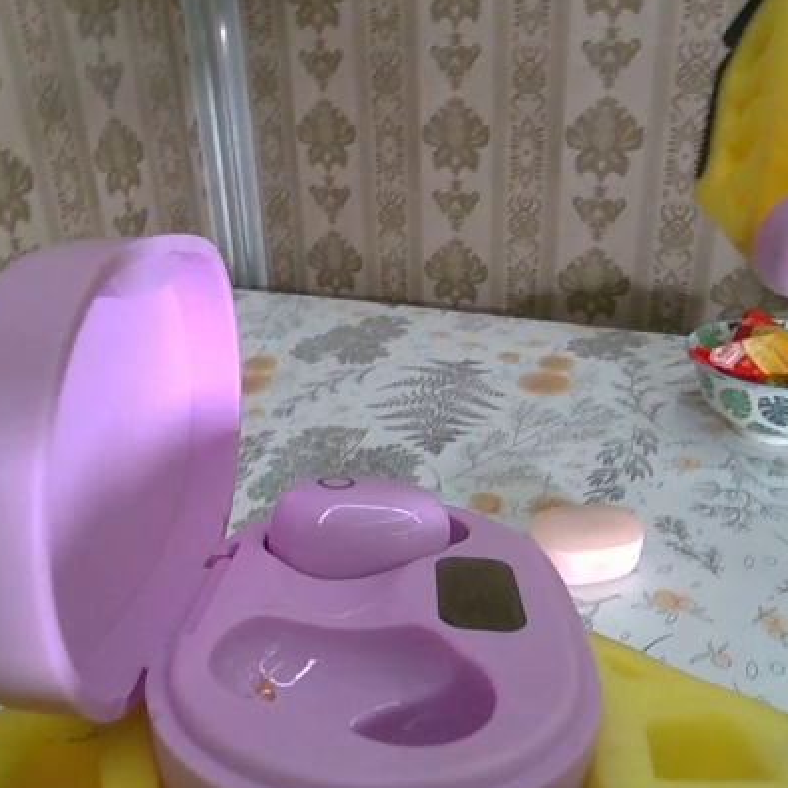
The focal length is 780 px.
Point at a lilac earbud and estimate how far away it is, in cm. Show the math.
Pixel: (335, 526)
Edge pixels: (269, 528), (450, 528)
Span in the image = 450 − 269 = 181 px
True span ≈ 2.1 cm
Distance from the camera = focal length × true span ÷ span in the image = 780 × 2.1 ÷ 181 = 9.0 cm
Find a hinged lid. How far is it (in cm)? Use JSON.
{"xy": [88, 430], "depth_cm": 7.3}
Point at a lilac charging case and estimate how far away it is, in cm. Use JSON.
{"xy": [393, 719], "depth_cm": 6.6}
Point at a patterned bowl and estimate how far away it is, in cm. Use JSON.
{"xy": [769, 414], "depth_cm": 47.7}
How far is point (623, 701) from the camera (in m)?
0.069
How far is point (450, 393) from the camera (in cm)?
60.1
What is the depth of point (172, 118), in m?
0.789
